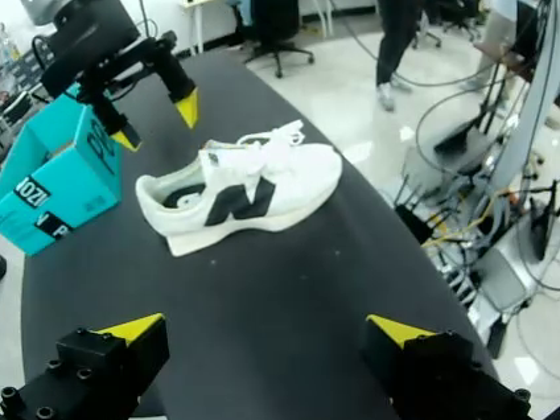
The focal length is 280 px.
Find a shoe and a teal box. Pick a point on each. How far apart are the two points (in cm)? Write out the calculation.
Shoe: pixel (264, 182), depth ≈ 36.1 cm
Teal box: pixel (60, 178), depth ≈ 38.5 cm
Gap in the image plane ≈ 35.7 cm
Depth gap = 38.5 − 36.1 = 2.4 cm
Straight-line distance = √(gap in the image plane² + depth gap²) = √(35.7² + 2.4²) = 35.8 cm
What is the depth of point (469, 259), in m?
0.890
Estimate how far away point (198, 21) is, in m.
2.164
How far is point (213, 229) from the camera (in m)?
0.378
